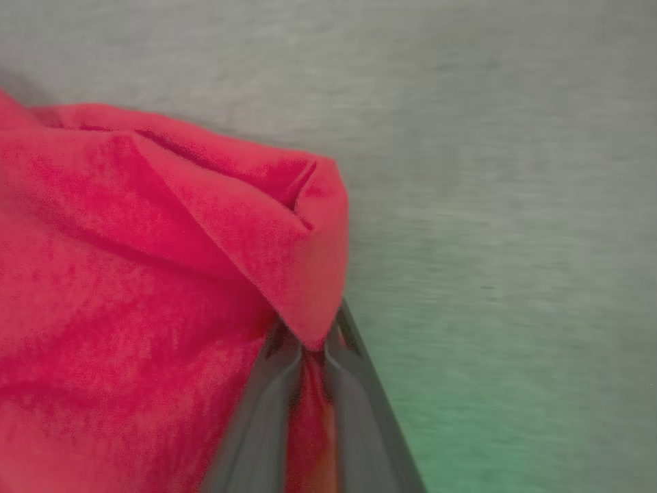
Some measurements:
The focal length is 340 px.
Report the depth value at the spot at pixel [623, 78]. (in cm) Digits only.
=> 10.1
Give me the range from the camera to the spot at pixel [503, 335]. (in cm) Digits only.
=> 10.1
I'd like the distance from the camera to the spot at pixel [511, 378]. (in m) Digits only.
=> 0.099
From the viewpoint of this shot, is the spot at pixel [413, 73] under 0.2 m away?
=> Yes.
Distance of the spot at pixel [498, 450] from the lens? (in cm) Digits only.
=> 9.8
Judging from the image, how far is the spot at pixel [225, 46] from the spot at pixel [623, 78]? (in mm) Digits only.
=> 127
